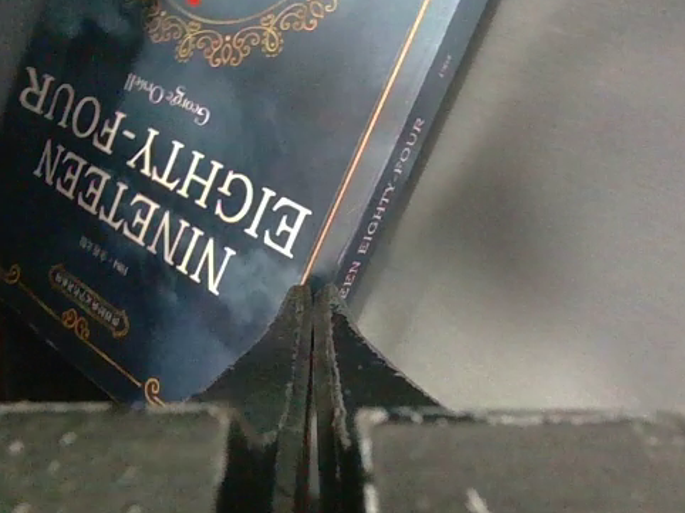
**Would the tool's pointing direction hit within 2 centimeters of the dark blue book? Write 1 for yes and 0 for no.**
0

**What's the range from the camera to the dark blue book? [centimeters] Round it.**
17

